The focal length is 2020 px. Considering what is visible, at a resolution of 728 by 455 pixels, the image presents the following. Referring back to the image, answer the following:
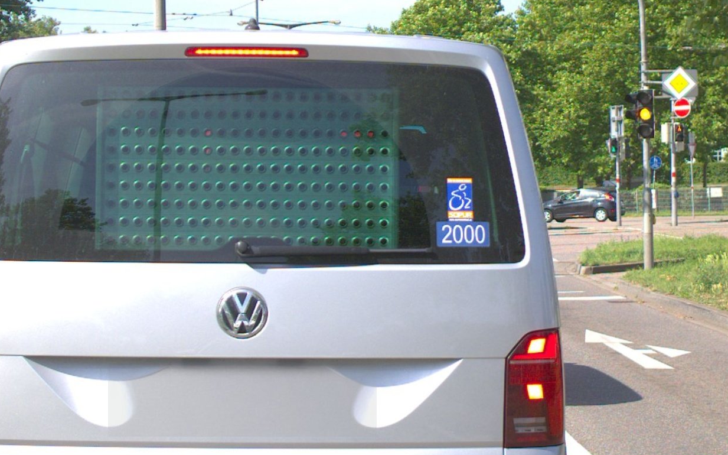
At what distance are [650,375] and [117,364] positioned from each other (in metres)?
11.7

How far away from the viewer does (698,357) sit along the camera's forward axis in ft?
61.4

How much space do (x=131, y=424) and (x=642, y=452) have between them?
682 centimetres

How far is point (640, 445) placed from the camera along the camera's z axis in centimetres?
1221

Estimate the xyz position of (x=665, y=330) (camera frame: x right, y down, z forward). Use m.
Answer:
(3.29, 1.12, 22.11)

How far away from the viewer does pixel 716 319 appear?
78.8 ft

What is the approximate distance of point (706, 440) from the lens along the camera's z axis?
1249cm

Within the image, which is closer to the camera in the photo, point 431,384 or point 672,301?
point 431,384

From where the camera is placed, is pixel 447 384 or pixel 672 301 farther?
pixel 672 301

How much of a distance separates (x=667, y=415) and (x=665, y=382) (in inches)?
85.8

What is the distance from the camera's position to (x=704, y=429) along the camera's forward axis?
13.1 m

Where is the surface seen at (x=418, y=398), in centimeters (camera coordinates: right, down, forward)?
(15, 45, 541)

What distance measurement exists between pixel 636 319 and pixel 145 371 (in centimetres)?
1917

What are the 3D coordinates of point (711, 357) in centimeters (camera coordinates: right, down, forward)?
(323, 120, 1879)

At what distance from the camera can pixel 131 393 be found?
17.8ft

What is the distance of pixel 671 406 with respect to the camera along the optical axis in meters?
14.3

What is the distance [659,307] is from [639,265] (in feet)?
30.8

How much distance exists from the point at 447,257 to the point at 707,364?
1300 cm

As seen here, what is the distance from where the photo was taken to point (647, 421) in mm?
13598

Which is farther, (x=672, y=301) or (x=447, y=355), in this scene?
(x=672, y=301)

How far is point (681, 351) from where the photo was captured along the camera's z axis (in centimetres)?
1942
